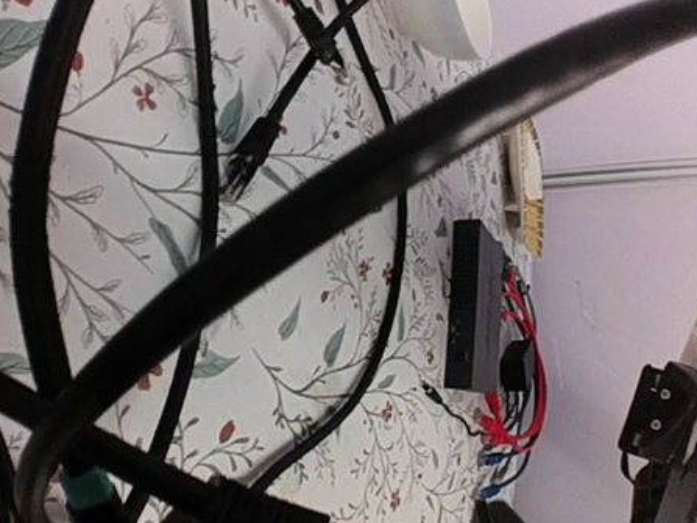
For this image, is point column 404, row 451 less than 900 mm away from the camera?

yes

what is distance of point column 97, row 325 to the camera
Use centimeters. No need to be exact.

17 cm

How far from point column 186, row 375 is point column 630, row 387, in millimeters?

806 mm

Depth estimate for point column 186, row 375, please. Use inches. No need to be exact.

8 in

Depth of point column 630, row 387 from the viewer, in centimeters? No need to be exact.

78 cm

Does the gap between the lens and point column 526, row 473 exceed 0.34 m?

yes

